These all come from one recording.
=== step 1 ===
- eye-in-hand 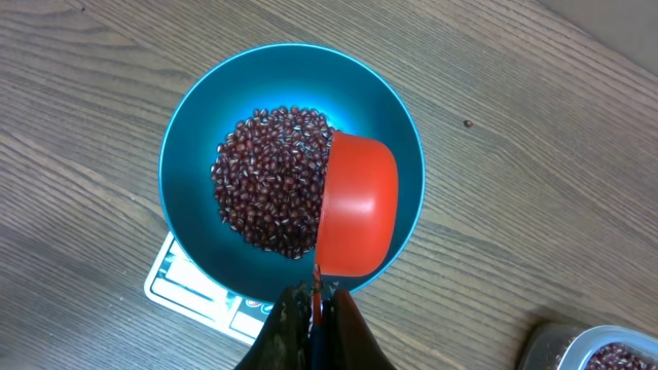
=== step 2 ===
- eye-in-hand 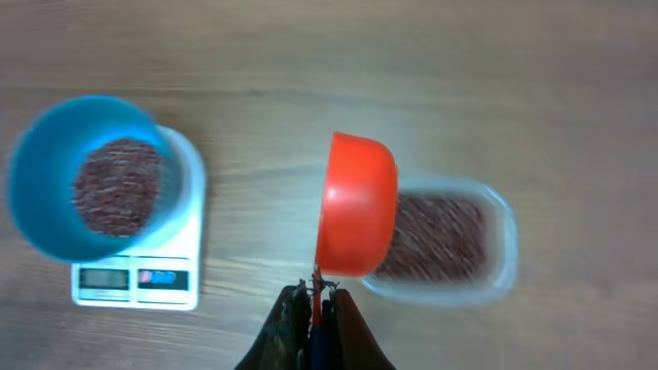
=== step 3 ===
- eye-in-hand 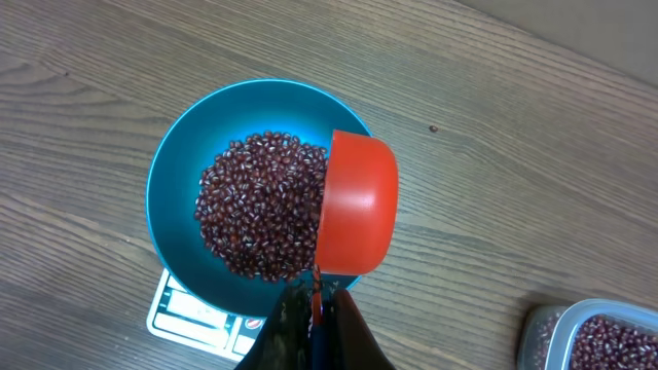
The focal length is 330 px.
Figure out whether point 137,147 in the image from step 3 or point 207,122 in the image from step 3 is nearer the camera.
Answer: Point 207,122 in the image from step 3
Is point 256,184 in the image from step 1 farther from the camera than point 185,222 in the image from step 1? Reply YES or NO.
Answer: YES
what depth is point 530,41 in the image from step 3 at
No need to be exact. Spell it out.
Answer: Thirty-nine centimetres
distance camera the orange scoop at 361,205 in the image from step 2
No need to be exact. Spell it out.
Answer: Twelve centimetres
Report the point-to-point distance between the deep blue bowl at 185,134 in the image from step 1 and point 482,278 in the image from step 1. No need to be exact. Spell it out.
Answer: Thirty centimetres
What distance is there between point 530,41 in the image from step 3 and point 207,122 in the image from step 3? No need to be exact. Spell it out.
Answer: Thirty-seven centimetres
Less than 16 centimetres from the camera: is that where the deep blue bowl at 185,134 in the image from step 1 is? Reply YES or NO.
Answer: NO
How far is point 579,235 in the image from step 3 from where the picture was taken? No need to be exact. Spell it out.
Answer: Thirty-six centimetres
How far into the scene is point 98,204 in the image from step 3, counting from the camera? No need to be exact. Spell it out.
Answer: Thirty-one centimetres
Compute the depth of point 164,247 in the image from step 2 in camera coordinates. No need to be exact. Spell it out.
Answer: Thirty-nine centimetres
